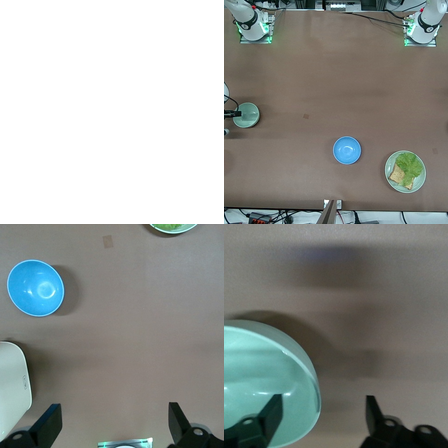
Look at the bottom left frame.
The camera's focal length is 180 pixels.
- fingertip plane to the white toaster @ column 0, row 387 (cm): 25.2
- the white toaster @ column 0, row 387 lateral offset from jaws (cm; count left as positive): 29.1
